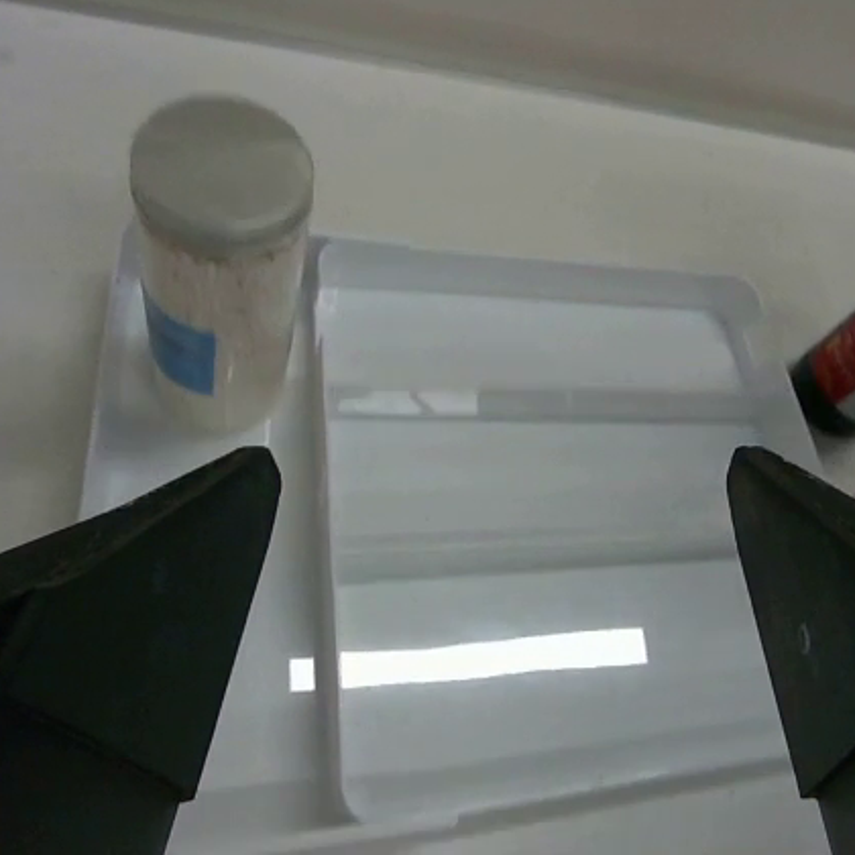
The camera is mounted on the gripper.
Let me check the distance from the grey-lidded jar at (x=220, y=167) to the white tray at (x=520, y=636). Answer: Around 237 mm.
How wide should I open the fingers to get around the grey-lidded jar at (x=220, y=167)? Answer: Around 54 mm.
